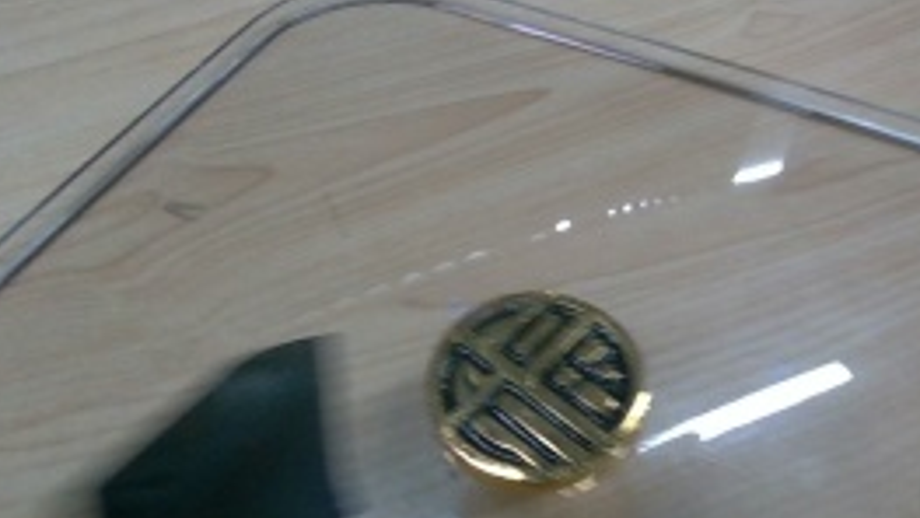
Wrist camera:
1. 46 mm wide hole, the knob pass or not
Yes.
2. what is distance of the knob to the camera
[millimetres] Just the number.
113
